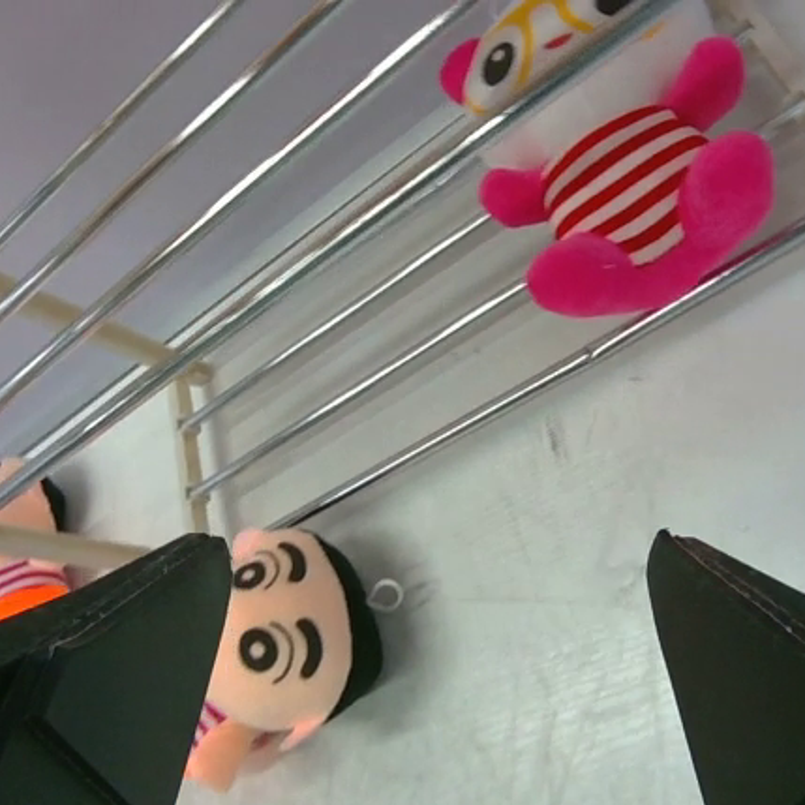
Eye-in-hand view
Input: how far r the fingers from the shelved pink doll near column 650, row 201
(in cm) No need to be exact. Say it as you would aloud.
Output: twenty-four centimetres
